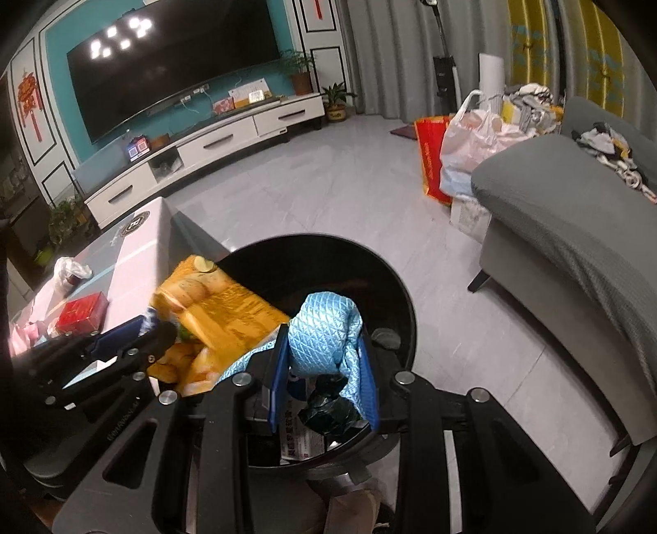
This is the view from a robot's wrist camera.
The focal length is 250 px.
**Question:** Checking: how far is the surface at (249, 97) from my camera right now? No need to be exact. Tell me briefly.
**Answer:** The camera sees the surface at (249, 97) at a depth of 1.62 metres.

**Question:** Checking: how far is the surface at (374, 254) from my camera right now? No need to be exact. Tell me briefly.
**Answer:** The camera sees the surface at (374, 254) at a depth of 0.22 metres.

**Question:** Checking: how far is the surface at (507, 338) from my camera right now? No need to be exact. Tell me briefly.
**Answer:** The camera sees the surface at (507, 338) at a depth of 0.52 metres.

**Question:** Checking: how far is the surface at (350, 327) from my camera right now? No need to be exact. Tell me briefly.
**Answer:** The camera sees the surface at (350, 327) at a depth of 0.11 metres.

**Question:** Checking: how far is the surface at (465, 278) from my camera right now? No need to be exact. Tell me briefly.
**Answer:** The camera sees the surface at (465, 278) at a depth of 0.68 metres.

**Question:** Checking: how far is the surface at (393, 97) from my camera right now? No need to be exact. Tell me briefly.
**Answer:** The camera sees the surface at (393, 97) at a depth of 1.82 metres.

